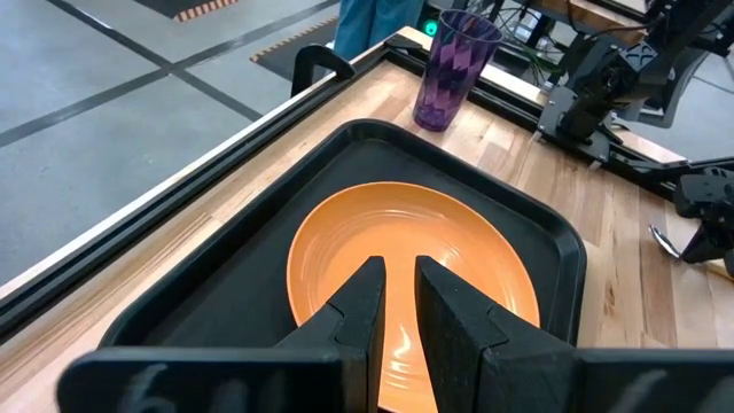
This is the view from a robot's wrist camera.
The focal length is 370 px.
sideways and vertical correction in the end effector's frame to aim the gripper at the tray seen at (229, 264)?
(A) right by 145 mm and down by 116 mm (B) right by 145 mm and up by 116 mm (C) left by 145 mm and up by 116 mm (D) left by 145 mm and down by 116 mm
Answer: (D)
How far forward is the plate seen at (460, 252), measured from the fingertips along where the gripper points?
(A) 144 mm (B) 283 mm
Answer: (B)
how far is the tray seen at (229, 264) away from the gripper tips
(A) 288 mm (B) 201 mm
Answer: (A)
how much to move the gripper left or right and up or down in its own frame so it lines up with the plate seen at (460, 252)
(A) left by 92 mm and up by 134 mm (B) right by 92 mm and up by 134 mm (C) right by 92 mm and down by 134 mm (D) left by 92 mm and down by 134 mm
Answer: (C)
